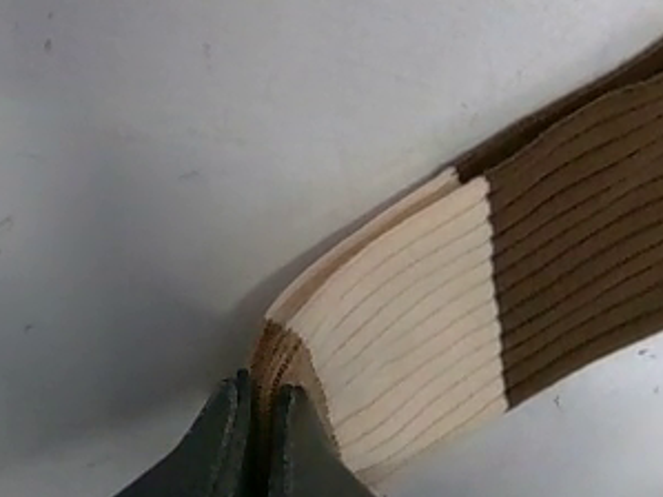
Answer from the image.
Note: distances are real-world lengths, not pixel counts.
1. how far between the spot at pixel x=626, y=163 and the spot at pixel x=551, y=471
10.1 cm
2. please estimate depth for the spot at pixel x=506, y=74
17.3 cm
3. Which is the far one, the spot at pixel x=477, y=158 or the spot at pixel x=23, y=380?
the spot at pixel x=477, y=158
